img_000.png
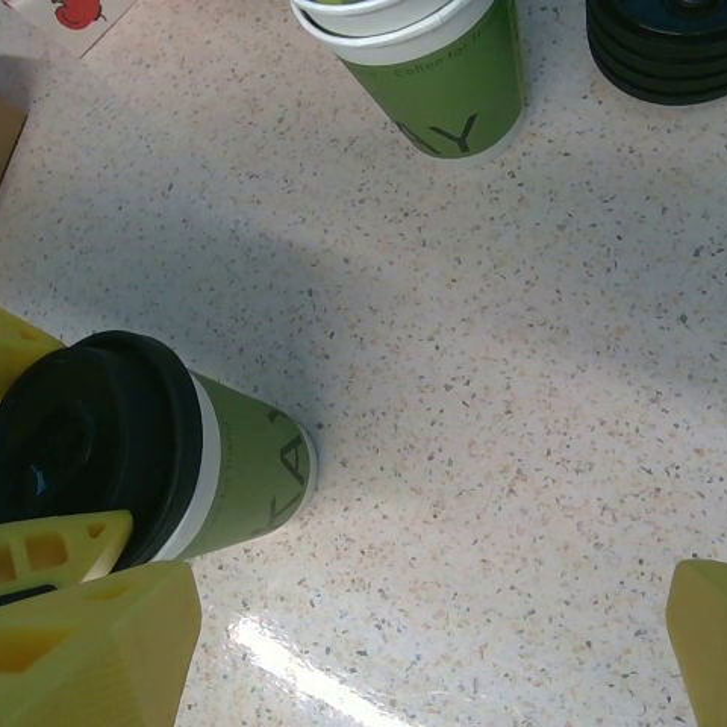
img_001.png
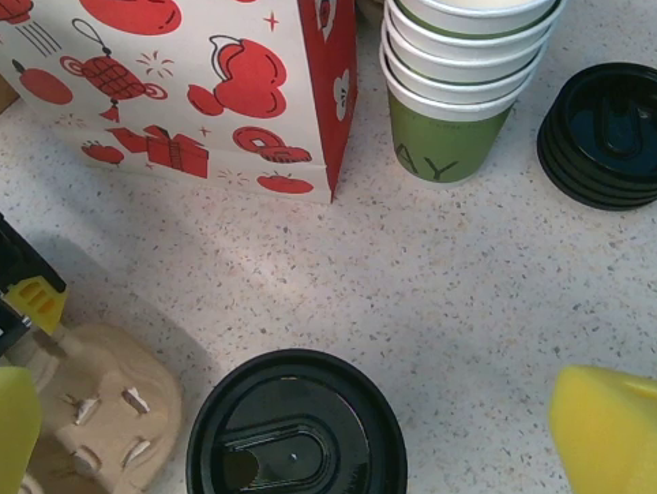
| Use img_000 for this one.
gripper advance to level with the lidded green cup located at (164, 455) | 9 cm |
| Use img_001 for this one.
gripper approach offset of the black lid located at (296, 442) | 7 cm |
